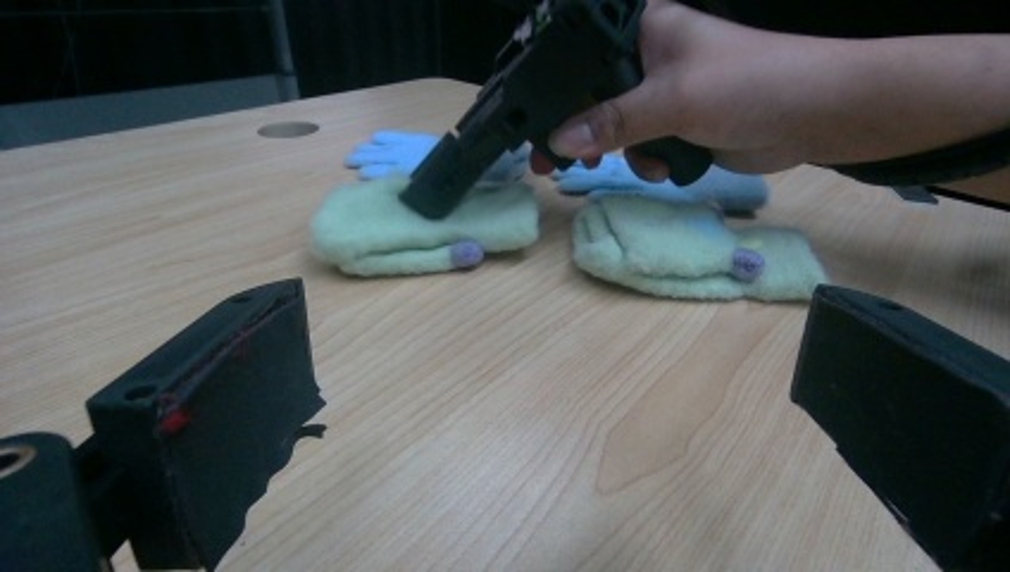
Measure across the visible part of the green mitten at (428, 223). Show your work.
Physical size ~ 10.8 cm
Opposite edges: (310, 230), (536, 218)
Apparent size = sqrt((536 - 310)**2 + (230 - 218)**2) = 226 px
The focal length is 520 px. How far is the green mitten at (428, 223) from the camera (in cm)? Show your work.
Distance from the camera = focal length * physical size / apparent size = 520 * 10.8 / 226 = 24.8 cm
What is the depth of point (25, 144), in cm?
127.3
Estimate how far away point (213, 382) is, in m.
0.066
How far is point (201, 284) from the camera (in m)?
0.237
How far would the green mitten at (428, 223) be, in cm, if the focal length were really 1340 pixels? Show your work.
Distance from the camera = focal length * physical size / apparent size = 1340 * 10.8 / 226 = 64.0 cm
